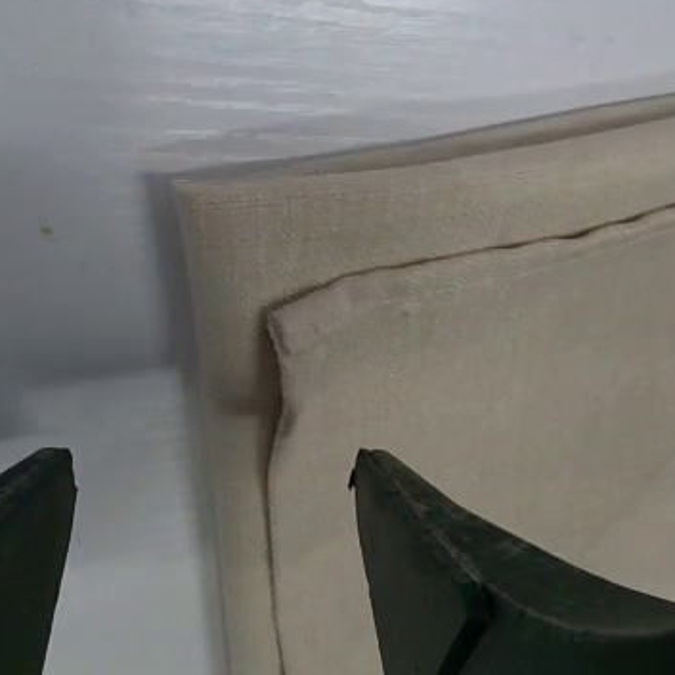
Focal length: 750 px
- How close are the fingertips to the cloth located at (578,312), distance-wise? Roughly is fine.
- 11 cm
